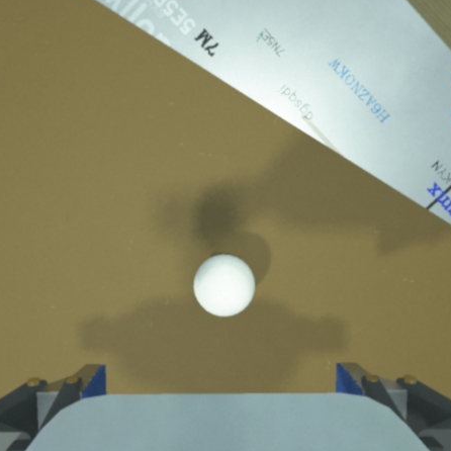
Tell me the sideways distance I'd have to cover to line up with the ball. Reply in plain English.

Looks like 3 mm to the right.

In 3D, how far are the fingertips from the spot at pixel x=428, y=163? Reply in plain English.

I estimate 201 mm.

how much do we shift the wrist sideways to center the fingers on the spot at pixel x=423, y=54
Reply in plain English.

Close to 135 mm to the right.

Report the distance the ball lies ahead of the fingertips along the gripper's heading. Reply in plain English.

58 mm or so.

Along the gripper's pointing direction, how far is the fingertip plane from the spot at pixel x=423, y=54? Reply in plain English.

The spot at pixel x=423, y=54 is 91 mm ahead.

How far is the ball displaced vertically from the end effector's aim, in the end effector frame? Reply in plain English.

Nudge it 31 mm up.

